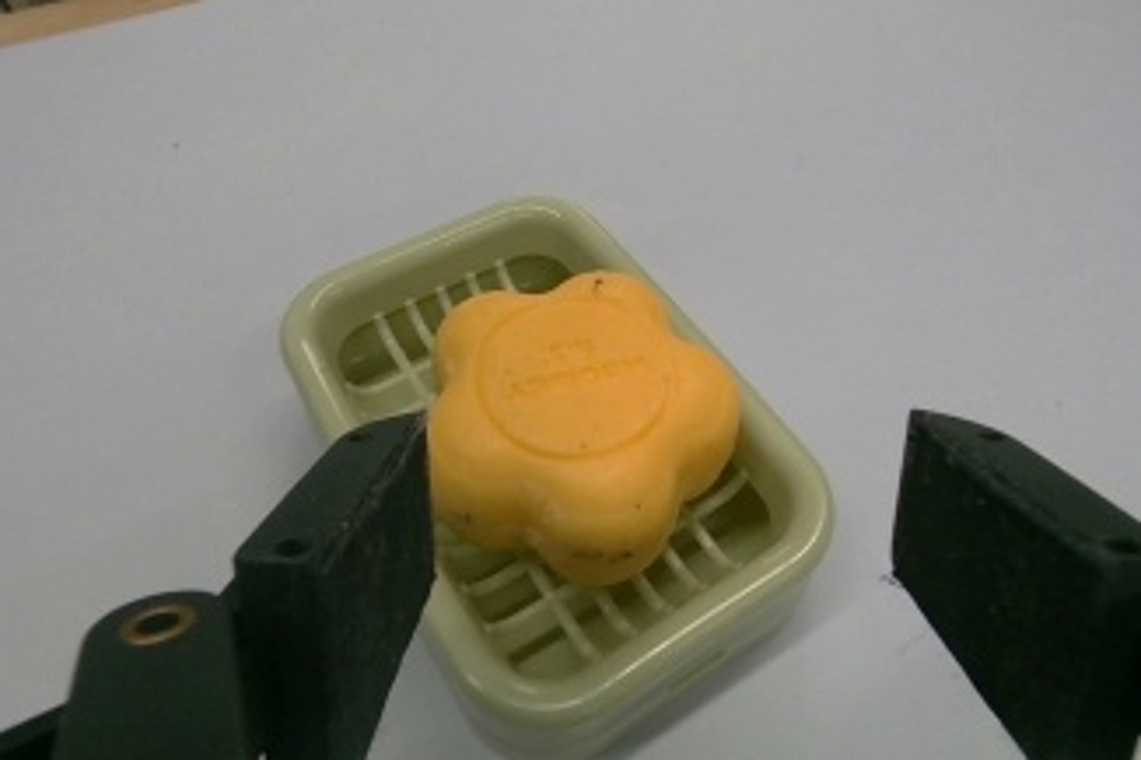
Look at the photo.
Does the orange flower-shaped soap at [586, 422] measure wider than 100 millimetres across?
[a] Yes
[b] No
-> [b] No
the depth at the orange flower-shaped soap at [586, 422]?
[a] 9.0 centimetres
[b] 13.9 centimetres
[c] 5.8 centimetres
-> [b] 13.9 centimetres
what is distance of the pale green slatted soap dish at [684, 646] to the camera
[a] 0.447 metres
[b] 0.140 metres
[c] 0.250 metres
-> [b] 0.140 metres
